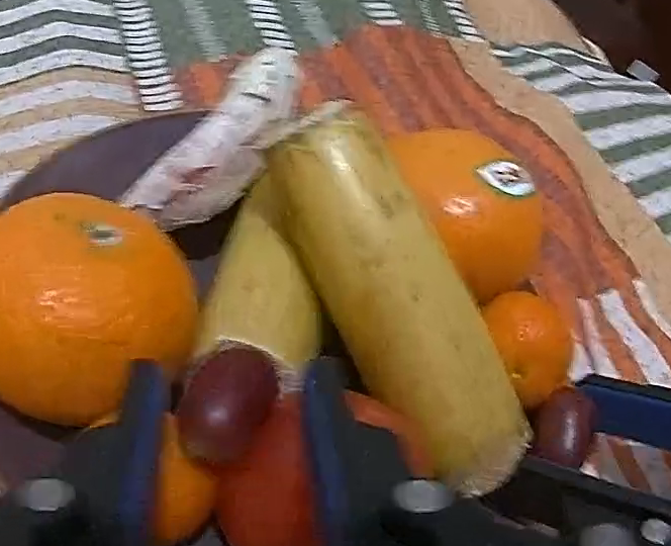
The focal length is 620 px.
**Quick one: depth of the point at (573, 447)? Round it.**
0.16 m from the camera.

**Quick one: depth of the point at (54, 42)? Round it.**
0.26 m from the camera.

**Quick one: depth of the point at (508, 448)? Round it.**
0.15 m from the camera.

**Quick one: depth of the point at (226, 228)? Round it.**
0.21 m from the camera.

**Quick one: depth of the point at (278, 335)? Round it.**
0.15 m from the camera.

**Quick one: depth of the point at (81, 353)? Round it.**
0.13 m from the camera.

